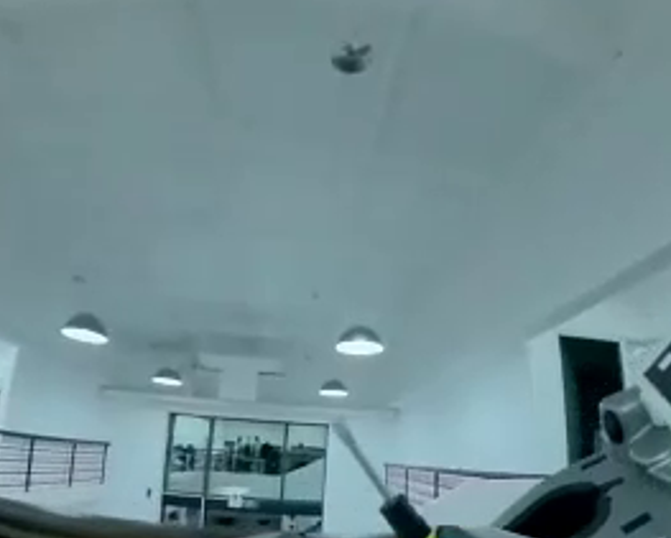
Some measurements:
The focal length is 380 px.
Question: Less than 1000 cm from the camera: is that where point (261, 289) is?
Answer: Yes.

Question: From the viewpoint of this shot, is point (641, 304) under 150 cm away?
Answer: No.

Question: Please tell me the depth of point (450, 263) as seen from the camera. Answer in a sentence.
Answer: I'd estimate 417 cm.

